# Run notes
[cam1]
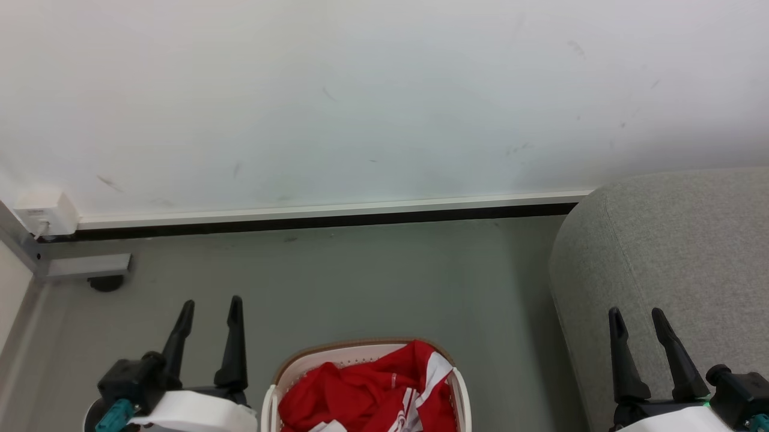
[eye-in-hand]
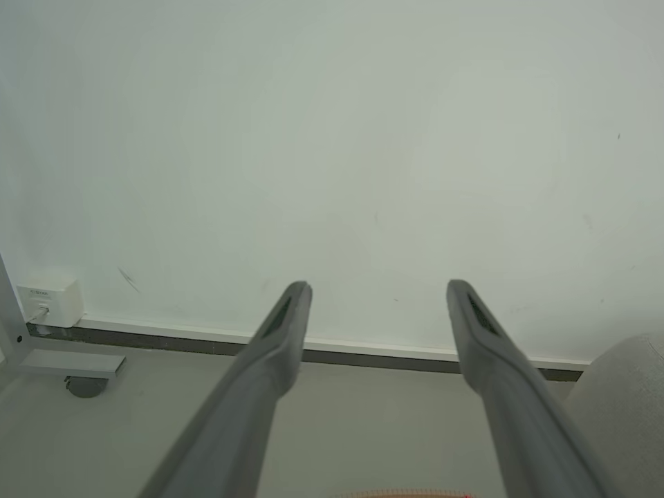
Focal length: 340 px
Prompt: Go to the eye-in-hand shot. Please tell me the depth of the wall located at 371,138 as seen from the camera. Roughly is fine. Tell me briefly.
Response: Depth: 58 centimeters.

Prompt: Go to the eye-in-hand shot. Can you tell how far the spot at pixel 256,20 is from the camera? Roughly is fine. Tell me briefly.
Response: Estimated at 52 centimeters.

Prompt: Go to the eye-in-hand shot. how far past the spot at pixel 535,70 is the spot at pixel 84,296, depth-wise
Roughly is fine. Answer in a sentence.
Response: The spot at pixel 84,296 sits 22 centimeters further back.

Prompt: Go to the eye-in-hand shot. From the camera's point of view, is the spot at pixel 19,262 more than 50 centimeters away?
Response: Yes.

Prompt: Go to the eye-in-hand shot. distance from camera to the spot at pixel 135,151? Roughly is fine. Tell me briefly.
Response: About 61 centimeters.

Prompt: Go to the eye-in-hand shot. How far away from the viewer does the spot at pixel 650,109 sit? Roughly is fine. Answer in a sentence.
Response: The spot at pixel 650,109 sits about 53 centimeters away.

